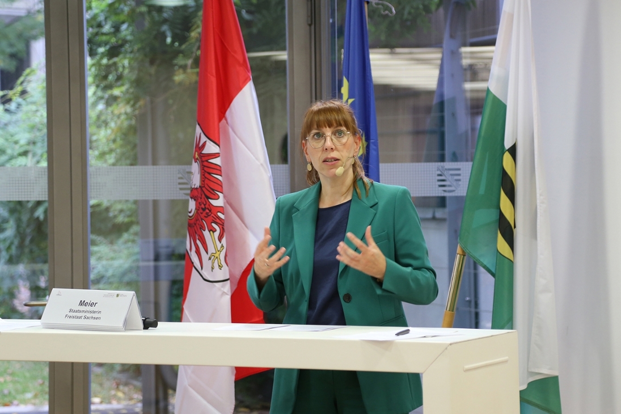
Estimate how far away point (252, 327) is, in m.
5.599
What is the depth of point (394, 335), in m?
5.452
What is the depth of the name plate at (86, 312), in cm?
556.4
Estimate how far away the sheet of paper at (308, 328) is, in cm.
558.7
